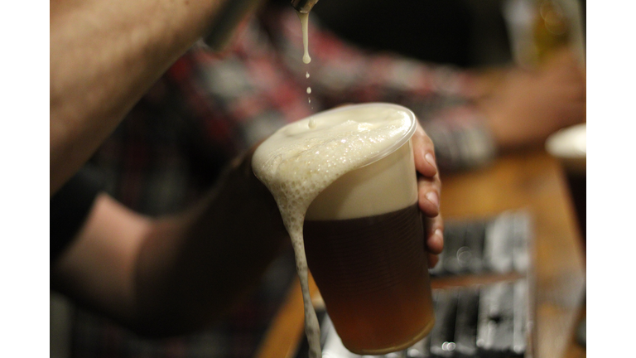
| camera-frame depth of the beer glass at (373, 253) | 0.40 metres |
